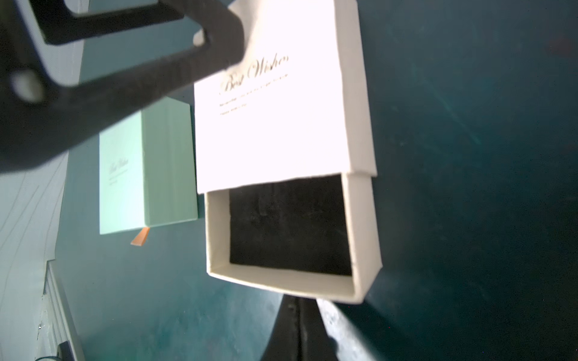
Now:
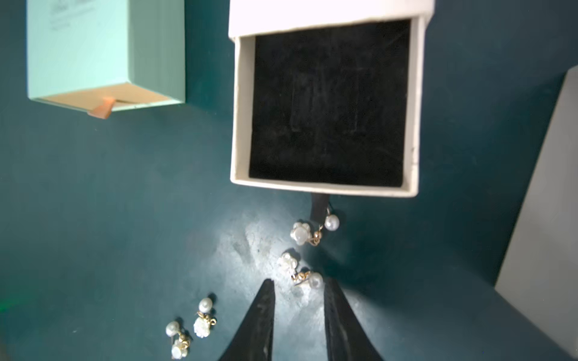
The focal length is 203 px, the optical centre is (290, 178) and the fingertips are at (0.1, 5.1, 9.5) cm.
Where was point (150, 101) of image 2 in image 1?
[172, 224]
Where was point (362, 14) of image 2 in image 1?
[291, 175]
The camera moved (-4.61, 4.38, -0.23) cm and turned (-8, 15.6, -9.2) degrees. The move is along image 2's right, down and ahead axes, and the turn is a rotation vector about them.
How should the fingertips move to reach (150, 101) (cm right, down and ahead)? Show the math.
Match in image 1: (172, 224)
Lens distortion: small, but non-square pixels can throw off triangulation
Depth by eye ≈ 14.0 cm
Right of the camera ≈ -9.7 cm
Down from the camera ≈ -5.0 cm
Offset = (right, down, depth) - fingertips = (-9.7, -5.0, 14.0) - (0.1, 5.1, 9.5) = (-9.8, -10.1, 4.5) cm
Between the fingers? no
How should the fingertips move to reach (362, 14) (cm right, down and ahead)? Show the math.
Match in image 1: (291, 175)
Lens distortion: small
Without the rotation = (291, 175) rotated by (8, -15.6, 9.2) degrees = (237, 141)
Parallax in y = 141 - 14 = 127 px
Pixels from centre = 141 - 178 = -37 px
Depth = (focal length * move down - pixels from centre * move ahead) / parallax = (203 * 4.38 - (-37) * (-0.23)) / 127 = (889.14 - 8.51) / 127 = 880.63 / 127 = 6.9 cm
Right of the camera ≈ 2.4 cm
Down from the camera ≈ -5.2 cm
Offset = (right, down, depth) - fingertips = (2.4, -5.2, 6.9) - (0.1, 5.1, 9.5) = (2.3, -10.3, -2.6) cm
Between the fingers? no
